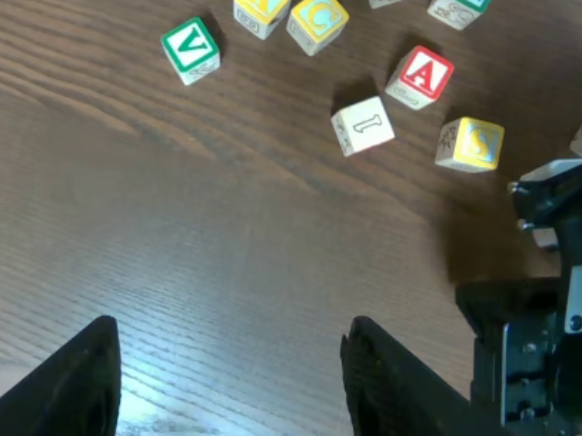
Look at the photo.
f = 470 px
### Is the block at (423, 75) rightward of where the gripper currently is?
Yes.

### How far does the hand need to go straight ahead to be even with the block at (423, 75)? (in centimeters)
23.9 centimeters.

